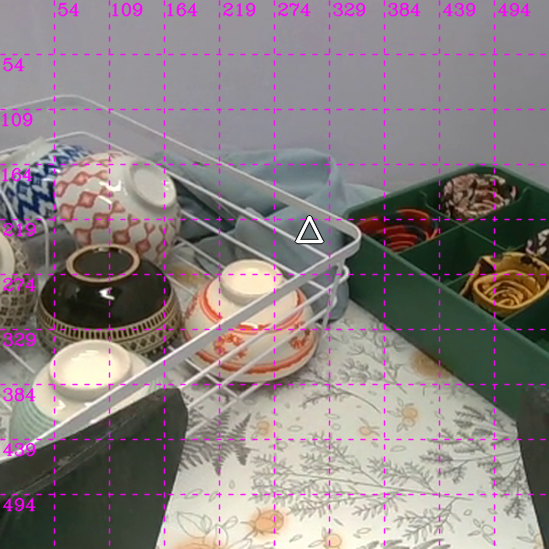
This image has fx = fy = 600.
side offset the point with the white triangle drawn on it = Left 4 centimeters.
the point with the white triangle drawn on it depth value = 54 centimeters.
